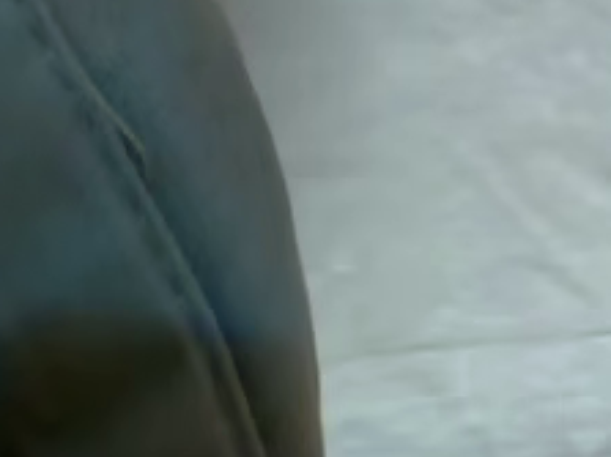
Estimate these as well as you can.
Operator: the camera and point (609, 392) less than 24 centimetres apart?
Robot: No
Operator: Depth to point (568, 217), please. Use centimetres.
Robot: Point (568, 217) has a depth from the camera of 31.0 centimetres.
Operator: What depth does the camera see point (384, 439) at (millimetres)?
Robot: Point (384, 439) has a depth from the camera of 323 millimetres.
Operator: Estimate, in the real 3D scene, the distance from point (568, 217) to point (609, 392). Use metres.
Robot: Going straight from point (568, 217) to point (609, 392) covers 0.068 metres.
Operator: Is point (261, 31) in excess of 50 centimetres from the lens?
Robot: No
